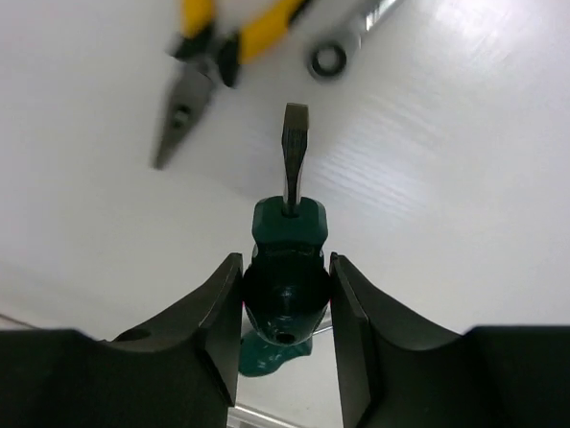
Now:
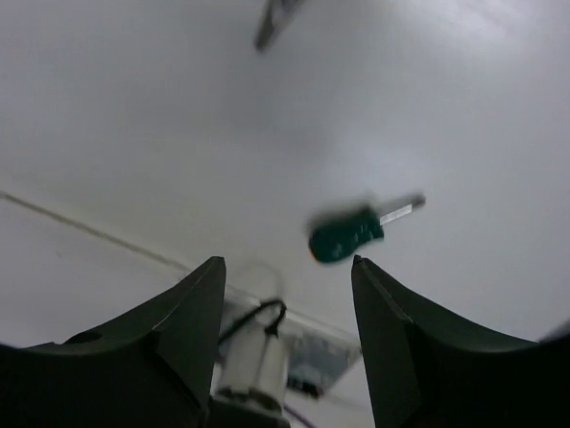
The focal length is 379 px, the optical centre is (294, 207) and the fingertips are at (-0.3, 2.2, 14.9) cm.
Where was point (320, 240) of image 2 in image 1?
[242, 358]
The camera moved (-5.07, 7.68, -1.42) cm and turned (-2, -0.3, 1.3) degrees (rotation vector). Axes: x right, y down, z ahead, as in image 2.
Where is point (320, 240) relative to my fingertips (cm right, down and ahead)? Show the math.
Same point in image 1: (242, 358)
Lens distortion: small
Corrected for the turn = (242, 358) rotated by (2, 0.3, -1.3) degrees = (248, 344)
Disparity in y = 344 − 240 = 104 px
Pixels from centre = 344 − 207 = 137 px
Depth = (focal length × move down − pixels from centre × move ahead) / disparity = (379 × 7.68 − 137 × (-1.42)) / 104 = (2910.72 − (-194.54)) / 104 = 3105.26 / 104 = 29.9 cm
Right of the camera = (x − centre x) × depth / focal length = (320 − 294) × 29.9 / 379 = 2.1 cm
Down from the camera = (y − centre y) × depth / focal length = (240 − 207) × 29.9 / 379 = 2.6 cm
From the fingertips = (right, down, depth) − fingertips = (2.1, 2.6, 29.9) − (-0.3, 2.2, 14.9) = (2.4, 0.4, 15.0) cm
Between the fingers? no
